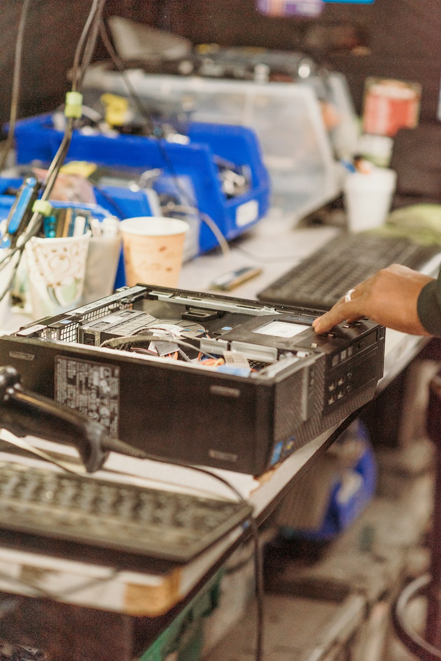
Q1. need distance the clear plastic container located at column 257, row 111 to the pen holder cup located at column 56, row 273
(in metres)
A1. Roughly 0.688 m

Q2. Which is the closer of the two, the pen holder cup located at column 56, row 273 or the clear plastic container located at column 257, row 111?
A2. The pen holder cup

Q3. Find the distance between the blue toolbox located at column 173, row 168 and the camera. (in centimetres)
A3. Roughly 167.3 cm

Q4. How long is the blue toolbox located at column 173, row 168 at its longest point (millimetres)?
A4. Roughly 371 mm

